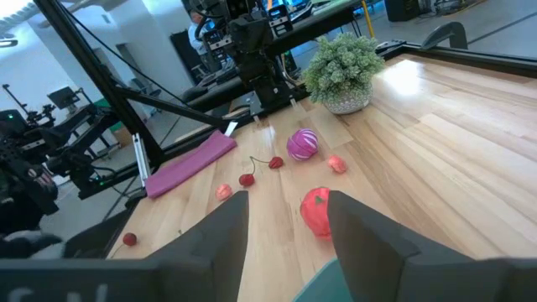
If the photo were mistakenly rotated 180 degrees and then flipped left-to-right, which side of centre would the red cherry seen at [129, 237] be on, left or right?
Answer: left
Ranking the objects by how close they appear to the image's bottom edge, closest first, does the purple striped ball rank above the red cherry seen at [129, 237]?
Answer: no
If the purple striped ball is tapped gently on its left side as the camera sees it, so it shifts a bit, are the red cherry seen at [129, 237] and the purple striped ball further apart or closer together afterwards?
Answer: further apart
Scanning the gripper right-to-left across the camera view, does it line up with the purple striped ball after or before crossing where it is now?
Answer: before
